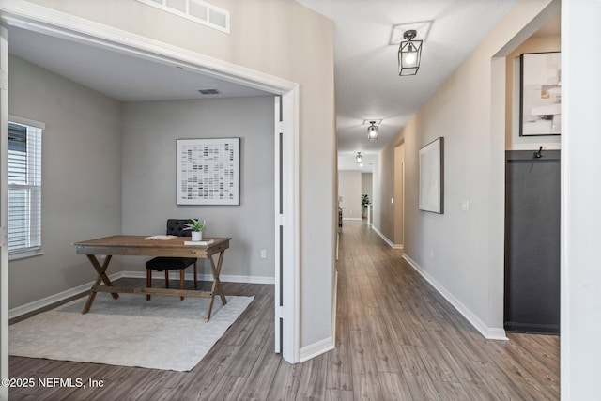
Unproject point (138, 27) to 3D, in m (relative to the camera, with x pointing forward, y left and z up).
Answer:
(1.48, 0.87, 0.93)

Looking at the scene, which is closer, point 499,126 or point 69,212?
point 499,126

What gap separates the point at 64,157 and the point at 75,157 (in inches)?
5.9

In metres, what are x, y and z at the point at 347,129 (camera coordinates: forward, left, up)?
(5.80, -1.00, 1.50)

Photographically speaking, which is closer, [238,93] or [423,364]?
[423,364]

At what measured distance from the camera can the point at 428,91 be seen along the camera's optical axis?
374 centimetres

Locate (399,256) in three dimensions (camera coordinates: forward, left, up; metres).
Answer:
(5.70, -2.05, -1.17)

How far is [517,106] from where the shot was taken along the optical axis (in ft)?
8.00

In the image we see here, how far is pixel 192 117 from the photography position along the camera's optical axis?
4141mm

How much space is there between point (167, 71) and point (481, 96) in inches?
131

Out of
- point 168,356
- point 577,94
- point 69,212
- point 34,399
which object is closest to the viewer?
point 577,94

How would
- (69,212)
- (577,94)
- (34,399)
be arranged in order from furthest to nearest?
1. (69,212)
2. (34,399)
3. (577,94)

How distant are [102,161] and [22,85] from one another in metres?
1.20

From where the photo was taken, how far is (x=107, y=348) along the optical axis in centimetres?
226

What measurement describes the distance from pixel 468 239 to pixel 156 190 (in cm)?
417

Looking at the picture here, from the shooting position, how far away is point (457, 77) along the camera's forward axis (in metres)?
3.07

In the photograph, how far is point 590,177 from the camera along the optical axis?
118 cm

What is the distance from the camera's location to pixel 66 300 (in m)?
3.29

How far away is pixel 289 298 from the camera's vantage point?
80.9 inches

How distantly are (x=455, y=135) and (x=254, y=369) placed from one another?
10.0ft

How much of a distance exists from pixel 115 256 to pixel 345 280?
138 inches

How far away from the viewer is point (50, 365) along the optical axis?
2043 mm

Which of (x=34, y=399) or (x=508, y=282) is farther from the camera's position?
(x=508, y=282)
